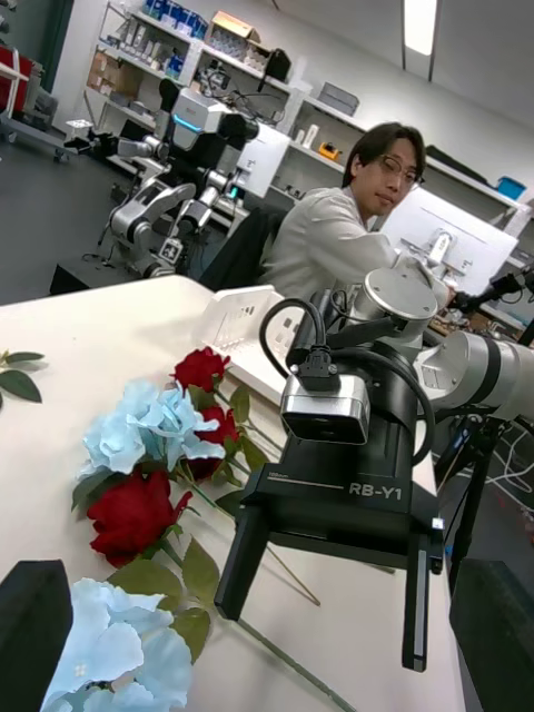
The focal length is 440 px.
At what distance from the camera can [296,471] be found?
27.6 cm

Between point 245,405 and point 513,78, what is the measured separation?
17.886 ft

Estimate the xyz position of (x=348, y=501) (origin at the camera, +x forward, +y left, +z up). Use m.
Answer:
(0.250, -0.048, -0.083)

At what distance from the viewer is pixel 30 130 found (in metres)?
4.947

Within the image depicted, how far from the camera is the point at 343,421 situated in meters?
0.221

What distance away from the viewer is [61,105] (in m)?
6.133

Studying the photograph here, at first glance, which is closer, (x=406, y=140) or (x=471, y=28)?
(x=406, y=140)

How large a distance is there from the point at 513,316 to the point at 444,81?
2919 millimetres

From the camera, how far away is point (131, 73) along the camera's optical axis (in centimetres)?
587.9

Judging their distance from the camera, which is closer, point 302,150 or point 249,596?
point 249,596

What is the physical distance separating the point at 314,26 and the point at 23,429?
6.181 metres

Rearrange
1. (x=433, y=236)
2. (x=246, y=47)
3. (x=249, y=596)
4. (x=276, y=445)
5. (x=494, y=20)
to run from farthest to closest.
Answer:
(x=246, y=47) > (x=494, y=20) > (x=433, y=236) > (x=276, y=445) > (x=249, y=596)

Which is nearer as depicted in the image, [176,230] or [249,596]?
[249,596]

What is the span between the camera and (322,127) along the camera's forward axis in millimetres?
5412

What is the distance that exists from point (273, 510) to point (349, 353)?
12.2 cm

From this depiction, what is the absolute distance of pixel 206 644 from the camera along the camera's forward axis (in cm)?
35.0

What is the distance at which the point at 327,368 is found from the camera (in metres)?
0.218

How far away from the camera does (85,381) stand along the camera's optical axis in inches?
22.57

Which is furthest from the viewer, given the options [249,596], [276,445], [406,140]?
[406,140]

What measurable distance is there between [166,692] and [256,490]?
0.111 m

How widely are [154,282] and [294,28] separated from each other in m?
5.641

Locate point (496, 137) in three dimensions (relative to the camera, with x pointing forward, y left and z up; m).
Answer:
(4.891, -2.629, 2.484)

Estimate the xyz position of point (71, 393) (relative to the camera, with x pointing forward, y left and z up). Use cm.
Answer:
(54.0, 23.9, -4.6)
